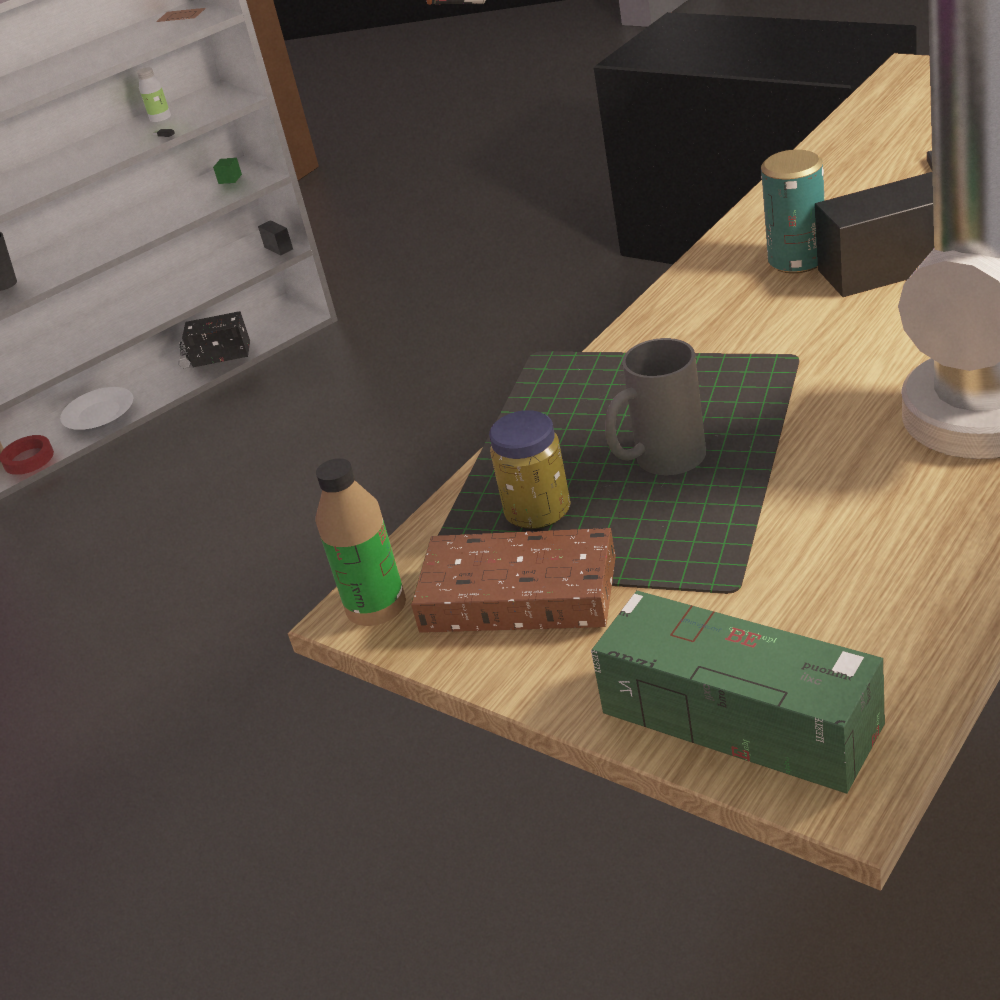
How far from the camera would you say the jar at pixel (529, 469) is? A rough figure will do. Tell me briefly.
Answer: Around 1.3 m.
So how far away from us is the bottle at pixel (357, 547) in this picture? A rough figure will do. Tell me briefly.
Answer: Its depth is about 1.2 m.
How far is the can at pixel (792, 208) from where the picture was taken? A rough figure will do. Tell me briefly.
Answer: Looks like 1.5 m.
What is the distance between the camera and the spot at (801, 728)? A rough figure will do. Tell me briefly.
Answer: About 1.0 m.
